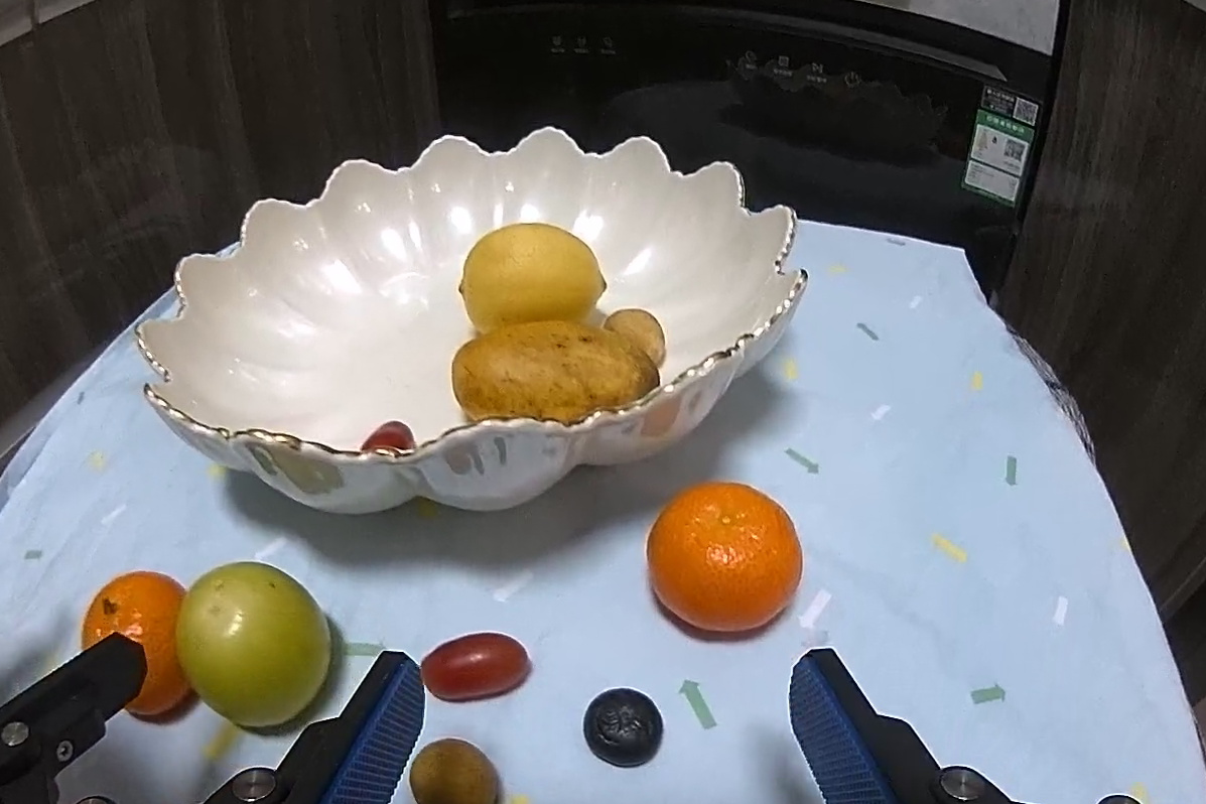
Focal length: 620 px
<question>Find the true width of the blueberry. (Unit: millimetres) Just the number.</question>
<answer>21</answer>
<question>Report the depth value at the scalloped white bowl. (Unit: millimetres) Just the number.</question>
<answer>273</answer>
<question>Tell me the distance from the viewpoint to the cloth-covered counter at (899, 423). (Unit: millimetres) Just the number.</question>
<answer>243</answer>
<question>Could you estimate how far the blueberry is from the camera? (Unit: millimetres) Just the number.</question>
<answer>152</answer>
